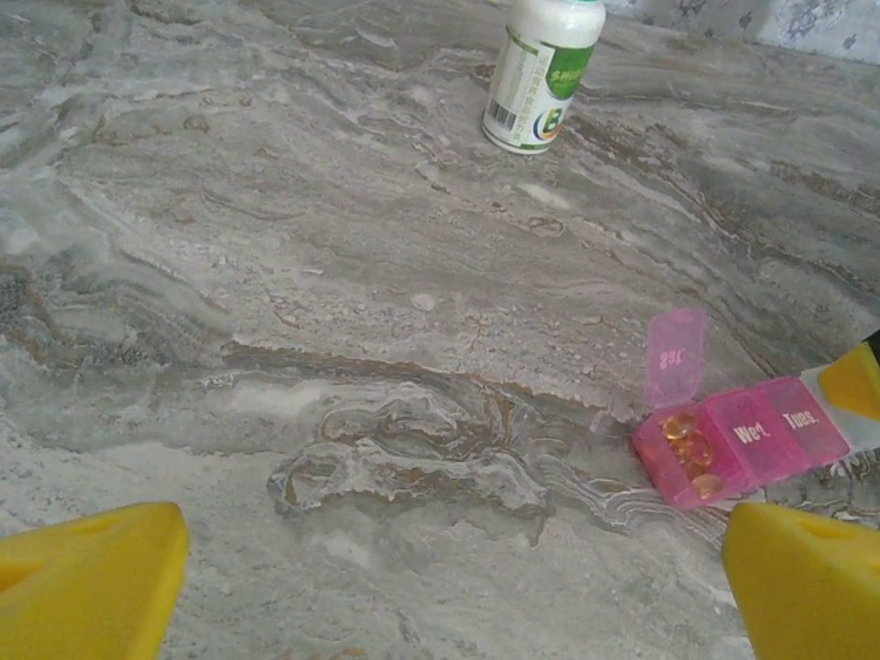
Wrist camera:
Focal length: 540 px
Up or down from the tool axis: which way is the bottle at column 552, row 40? up
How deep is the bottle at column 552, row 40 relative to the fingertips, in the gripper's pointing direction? 0.248 m
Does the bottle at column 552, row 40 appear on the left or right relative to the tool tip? right
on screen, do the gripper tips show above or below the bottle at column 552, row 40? below
